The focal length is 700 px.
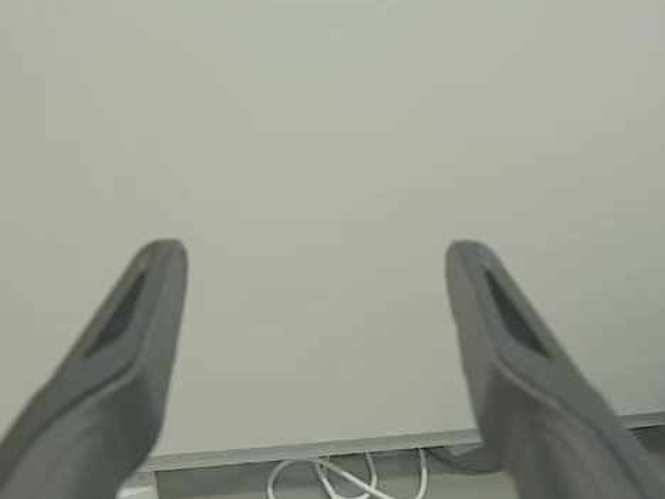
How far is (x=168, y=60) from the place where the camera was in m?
0.639

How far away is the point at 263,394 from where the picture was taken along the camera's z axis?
2.602 feet

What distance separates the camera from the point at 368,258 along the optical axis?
74.5cm

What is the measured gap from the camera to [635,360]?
847 millimetres

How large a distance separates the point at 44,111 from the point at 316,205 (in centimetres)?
27.5

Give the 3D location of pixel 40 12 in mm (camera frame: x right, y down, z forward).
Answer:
(-260, -212, 608)

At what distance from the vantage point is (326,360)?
2.583 ft

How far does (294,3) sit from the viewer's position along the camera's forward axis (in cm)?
63.4

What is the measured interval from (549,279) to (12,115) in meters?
0.584

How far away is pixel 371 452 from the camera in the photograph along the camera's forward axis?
3.055 ft

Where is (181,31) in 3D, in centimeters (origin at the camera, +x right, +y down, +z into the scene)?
(-13.8, -20.1, 63.0)

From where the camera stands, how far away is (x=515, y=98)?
697 mm

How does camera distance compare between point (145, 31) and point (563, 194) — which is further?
point (563, 194)

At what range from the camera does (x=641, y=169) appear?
747mm

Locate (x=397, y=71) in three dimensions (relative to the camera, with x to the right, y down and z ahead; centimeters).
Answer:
(6.4, -17.4, 67.1)

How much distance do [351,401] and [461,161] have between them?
306mm

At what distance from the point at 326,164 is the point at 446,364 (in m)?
0.283

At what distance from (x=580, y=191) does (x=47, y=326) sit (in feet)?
1.913

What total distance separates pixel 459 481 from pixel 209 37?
0.615 m
